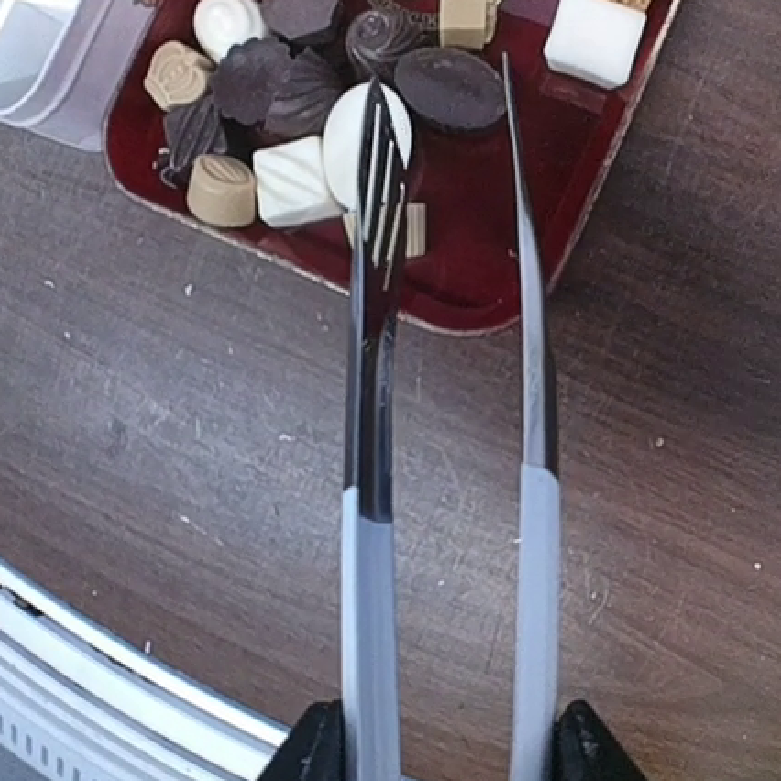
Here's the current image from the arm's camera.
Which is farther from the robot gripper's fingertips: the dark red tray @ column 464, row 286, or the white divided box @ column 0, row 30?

the white divided box

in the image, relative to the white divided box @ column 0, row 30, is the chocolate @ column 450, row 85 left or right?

right

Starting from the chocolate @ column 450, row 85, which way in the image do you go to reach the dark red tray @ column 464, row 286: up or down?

down

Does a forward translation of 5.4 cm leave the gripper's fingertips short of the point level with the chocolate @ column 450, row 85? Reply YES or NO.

YES

